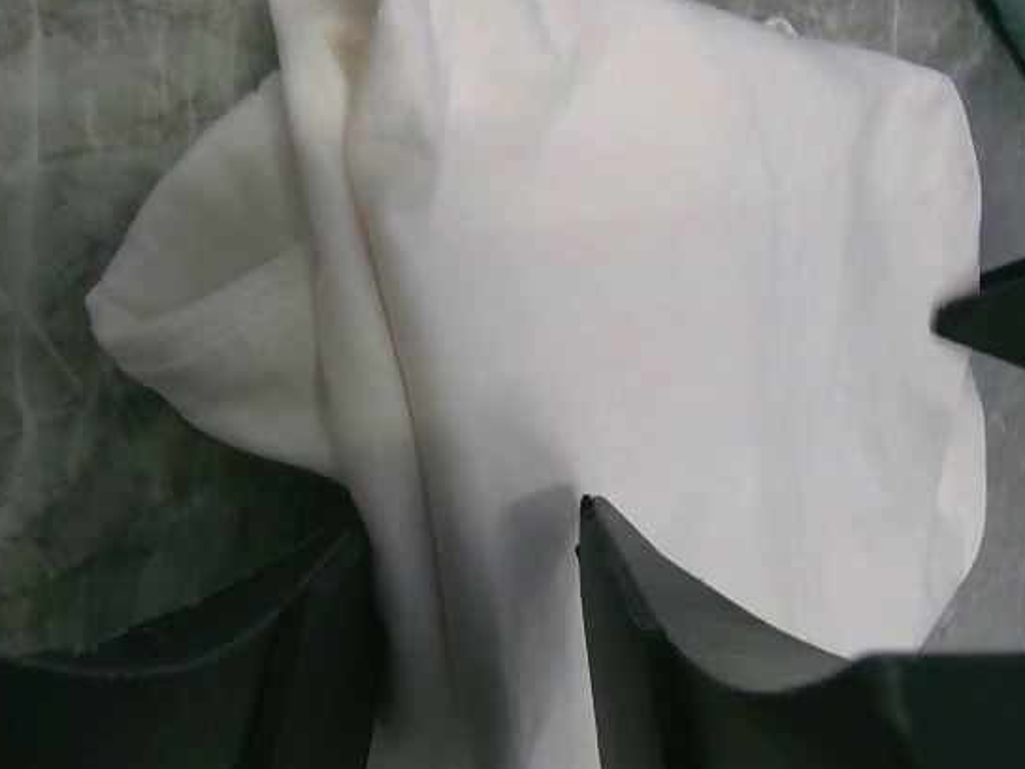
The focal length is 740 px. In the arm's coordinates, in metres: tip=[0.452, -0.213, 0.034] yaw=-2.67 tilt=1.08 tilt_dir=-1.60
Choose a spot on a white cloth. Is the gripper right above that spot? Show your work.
White cloth: at (547, 232)
Where the gripper would land: (488, 509)
Gap right in the image ≈ 0.007 m
Gap up in the image ≈ 0.055 m
Image right, in the arm's axes = (cos(yaw), sin(yaw)) = (cos(-2.67), sin(-2.67)) = (-0.891, -0.454)
Image up, in the arm's axes = (-sin(yaw), cos(yaw)) = (0.454, -0.891)
Move = gap right × image right + gap up × image up = 0.007 × (-0.891, -0.454) + 0.055 × (0.454, -0.891) = (0.019, -0.052) m
New position = tip + move = (0.452, -0.213) + (0.019, -0.052) = (0.471, -0.265) m
Distance to move = √(0.019² + (-0.052)²) = 0.055 m
Lined up (within 0.02 m)? 0.055 ≥ 0.02, so no
